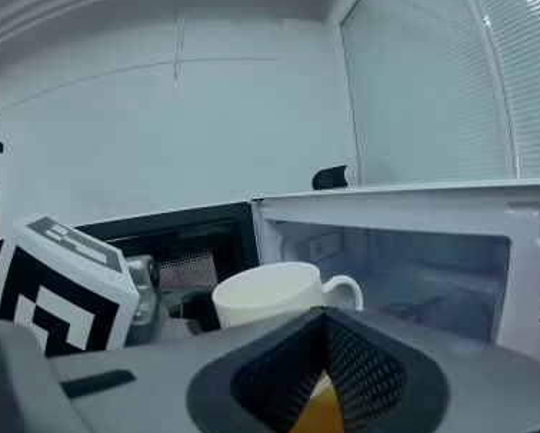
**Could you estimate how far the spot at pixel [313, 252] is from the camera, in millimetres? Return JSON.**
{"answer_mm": 414}

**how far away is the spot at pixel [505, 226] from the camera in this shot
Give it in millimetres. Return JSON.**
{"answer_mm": 80}

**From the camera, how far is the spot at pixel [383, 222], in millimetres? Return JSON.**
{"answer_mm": 154}

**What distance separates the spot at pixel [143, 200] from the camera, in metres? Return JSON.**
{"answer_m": 1.687}

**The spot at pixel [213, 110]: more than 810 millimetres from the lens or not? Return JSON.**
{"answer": true}

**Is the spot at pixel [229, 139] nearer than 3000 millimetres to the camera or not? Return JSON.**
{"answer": true}

